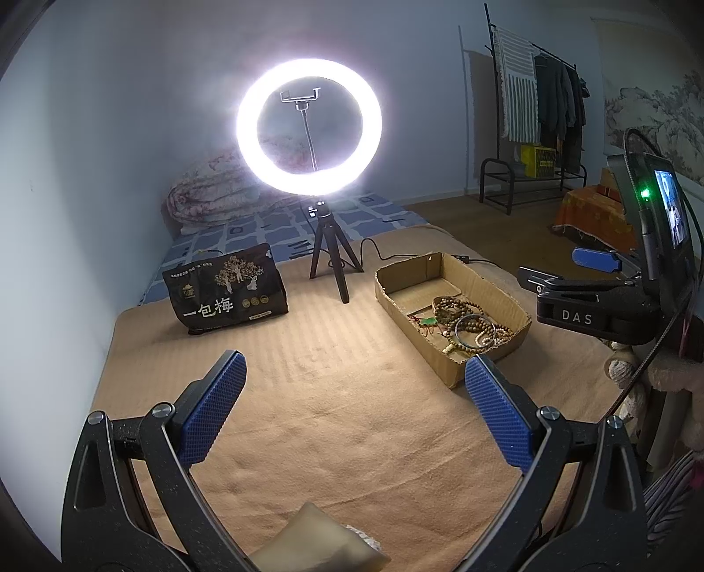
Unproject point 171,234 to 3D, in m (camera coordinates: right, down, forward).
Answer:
(-0.853, -0.205, 1.057)

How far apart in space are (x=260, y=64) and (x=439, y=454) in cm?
183.0

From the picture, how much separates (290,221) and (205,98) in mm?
1004

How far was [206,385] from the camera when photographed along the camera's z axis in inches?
2.96

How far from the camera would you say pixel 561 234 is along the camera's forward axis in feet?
4.477

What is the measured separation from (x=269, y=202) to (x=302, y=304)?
2.664ft

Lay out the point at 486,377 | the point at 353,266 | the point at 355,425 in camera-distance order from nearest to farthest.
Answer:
the point at 486,377
the point at 355,425
the point at 353,266

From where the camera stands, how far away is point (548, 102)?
1.414 metres

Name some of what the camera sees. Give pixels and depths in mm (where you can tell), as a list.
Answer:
- black snack bag (226, 285): 483 mm
- box (478, 274)
- pale pouch (308, 541)
- beads (458, 309): 447 mm

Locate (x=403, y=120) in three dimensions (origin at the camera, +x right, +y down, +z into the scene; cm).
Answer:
(35.5, -111.6, 166.9)

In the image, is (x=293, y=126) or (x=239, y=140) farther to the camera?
(x=293, y=126)

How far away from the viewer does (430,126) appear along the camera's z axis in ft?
5.767

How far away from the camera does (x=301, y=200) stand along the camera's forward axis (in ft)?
4.127

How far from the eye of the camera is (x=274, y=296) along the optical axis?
19.91 inches

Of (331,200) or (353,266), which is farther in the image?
(331,200)

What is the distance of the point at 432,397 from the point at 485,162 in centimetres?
198.7

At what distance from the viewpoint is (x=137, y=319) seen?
53.5 centimetres

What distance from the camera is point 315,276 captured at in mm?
644
